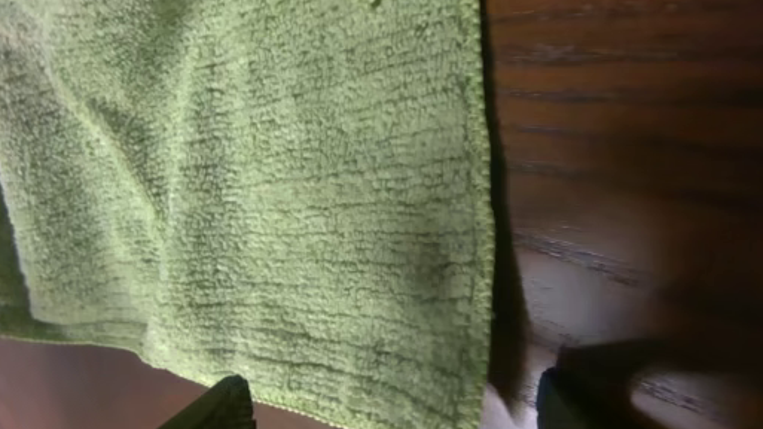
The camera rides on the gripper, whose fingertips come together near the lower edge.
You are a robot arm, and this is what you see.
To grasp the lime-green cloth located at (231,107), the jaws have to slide left.
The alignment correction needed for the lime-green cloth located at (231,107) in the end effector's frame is 4.7 centimeters to the left and 4.5 centimeters up.
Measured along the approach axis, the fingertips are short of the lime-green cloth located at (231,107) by 7.5 centimeters.
